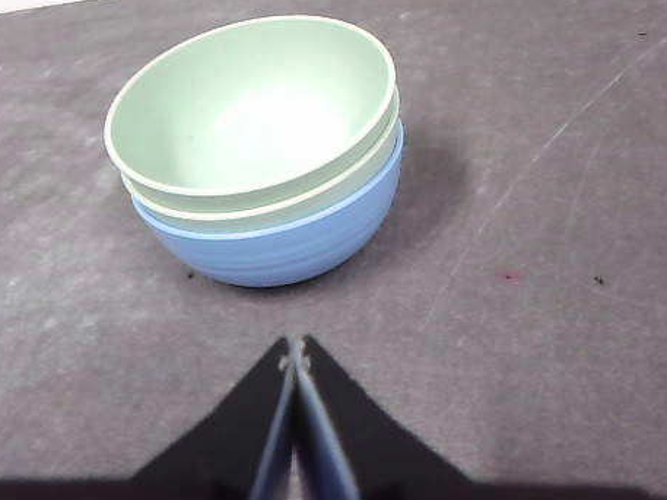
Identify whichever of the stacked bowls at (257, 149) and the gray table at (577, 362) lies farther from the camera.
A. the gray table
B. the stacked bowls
B
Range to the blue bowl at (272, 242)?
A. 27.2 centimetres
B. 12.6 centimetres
A
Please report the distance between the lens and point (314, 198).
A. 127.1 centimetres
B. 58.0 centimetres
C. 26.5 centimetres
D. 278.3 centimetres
C
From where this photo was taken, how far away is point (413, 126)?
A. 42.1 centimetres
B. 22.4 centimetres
A
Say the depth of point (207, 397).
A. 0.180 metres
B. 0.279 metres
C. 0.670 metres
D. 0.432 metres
B
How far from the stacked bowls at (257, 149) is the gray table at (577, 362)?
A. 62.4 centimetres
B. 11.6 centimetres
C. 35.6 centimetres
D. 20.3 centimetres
D
